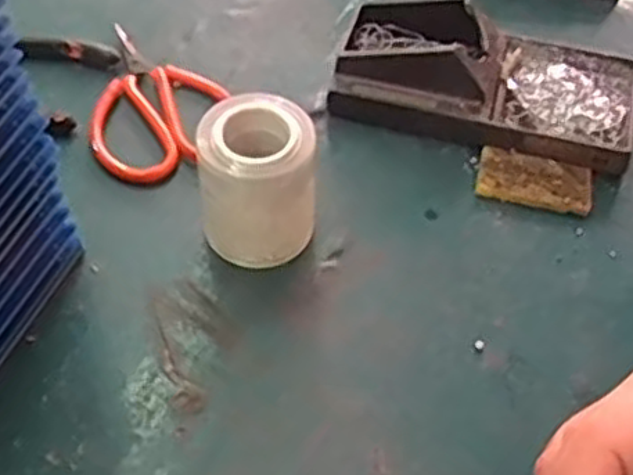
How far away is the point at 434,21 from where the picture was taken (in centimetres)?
48.7

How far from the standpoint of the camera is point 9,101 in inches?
13.52

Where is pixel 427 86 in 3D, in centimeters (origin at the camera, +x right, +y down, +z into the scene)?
(5.8, -7.9, 46.3)

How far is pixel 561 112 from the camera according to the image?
0.470m

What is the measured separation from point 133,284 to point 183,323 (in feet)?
0.108

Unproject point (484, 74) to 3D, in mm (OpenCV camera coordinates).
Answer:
(89, -86, 466)

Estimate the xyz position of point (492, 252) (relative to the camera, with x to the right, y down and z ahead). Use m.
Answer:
(0.085, 0.007, 0.426)

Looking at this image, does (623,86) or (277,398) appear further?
(623,86)

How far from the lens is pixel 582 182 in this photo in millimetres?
447

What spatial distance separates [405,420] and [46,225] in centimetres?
17.8

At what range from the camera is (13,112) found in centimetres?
34.7

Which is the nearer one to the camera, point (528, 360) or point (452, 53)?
point (528, 360)

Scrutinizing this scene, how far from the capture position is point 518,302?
0.409m

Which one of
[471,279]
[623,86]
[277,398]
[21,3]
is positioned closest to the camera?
[277,398]

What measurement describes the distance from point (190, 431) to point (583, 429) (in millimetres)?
170

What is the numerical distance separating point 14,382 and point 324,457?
136mm

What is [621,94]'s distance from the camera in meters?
0.485

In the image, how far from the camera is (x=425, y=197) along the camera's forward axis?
0.448 metres

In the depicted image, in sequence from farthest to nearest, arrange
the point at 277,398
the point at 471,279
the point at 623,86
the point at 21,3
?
1. the point at 21,3
2. the point at 623,86
3. the point at 471,279
4. the point at 277,398

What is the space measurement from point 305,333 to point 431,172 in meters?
0.118

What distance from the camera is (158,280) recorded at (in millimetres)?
412

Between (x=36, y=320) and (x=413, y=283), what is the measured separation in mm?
172

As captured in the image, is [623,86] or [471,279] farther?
[623,86]
